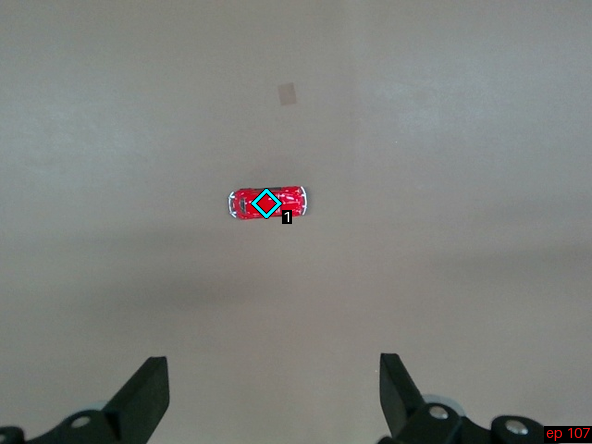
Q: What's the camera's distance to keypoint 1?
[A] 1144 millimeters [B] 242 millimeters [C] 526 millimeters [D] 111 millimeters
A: [C] 526 millimeters
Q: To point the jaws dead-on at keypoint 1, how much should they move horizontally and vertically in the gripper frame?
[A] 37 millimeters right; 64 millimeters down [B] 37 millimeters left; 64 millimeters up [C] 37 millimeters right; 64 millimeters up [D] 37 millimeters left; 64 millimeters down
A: [B] 37 millimeters left; 64 millimeters up
